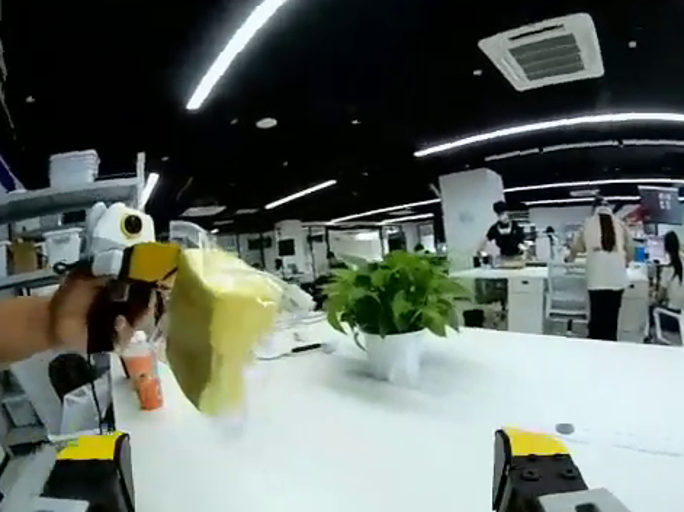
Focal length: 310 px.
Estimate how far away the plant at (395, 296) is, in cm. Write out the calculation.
True size ~ 19.1 cm
Edges: (395, 251), (395, 334)
Size in pixels = 334 - 251 = 83 px
Distance from the camera = focal length * true size / size in pixels = 310 * 19.1 / 83 = 71.3 cm
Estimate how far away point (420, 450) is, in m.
0.44
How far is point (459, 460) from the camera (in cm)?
38.7
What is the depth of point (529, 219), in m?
4.70
